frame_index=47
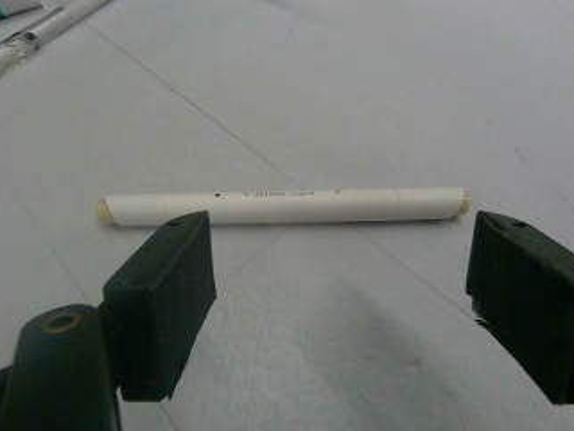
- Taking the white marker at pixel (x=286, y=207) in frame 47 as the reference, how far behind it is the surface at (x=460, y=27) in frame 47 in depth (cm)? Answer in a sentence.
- From the camera, the surface at (x=460, y=27) in frame 47 is more distant than the white marker at pixel (x=286, y=207) in frame 47 by 8.8 centimetres.
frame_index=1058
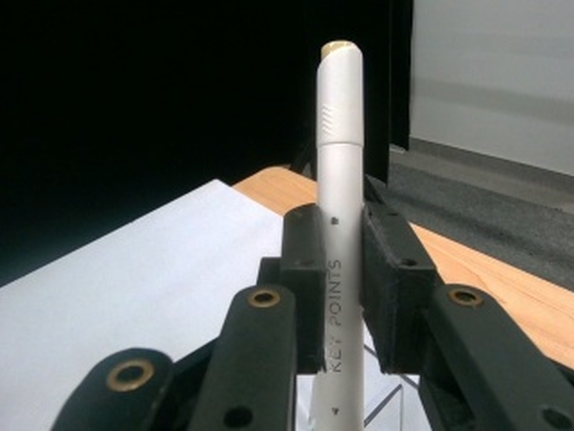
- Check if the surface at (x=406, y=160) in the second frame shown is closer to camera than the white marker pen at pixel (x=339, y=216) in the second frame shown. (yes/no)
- no
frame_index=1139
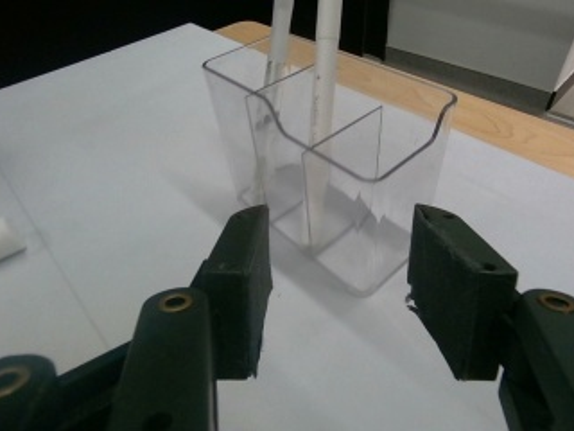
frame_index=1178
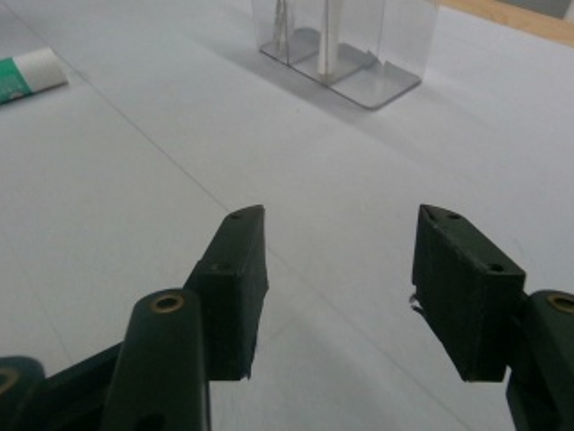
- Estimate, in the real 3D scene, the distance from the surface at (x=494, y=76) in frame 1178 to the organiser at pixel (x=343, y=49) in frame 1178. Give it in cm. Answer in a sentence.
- From the surface at (x=494, y=76) in frame 1178 to the organiser at pixel (x=343, y=49) in frame 1178 it is 12.0 centimetres.
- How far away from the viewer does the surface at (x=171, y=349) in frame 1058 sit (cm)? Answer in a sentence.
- The camera sees the surface at (x=171, y=349) in frame 1058 at a depth of 31.7 centimetres.
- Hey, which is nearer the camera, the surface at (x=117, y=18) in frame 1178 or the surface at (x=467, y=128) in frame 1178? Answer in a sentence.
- Comparing the surface at (x=117, y=18) in frame 1178 and the surface at (x=467, y=128) in frame 1178, the smaller distance from the camera belongs to the surface at (x=467, y=128) in frame 1178.
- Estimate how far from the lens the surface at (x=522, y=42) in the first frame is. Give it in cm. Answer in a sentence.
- The range from the camera to the surface at (x=522, y=42) in the first frame is 23.1 centimetres.
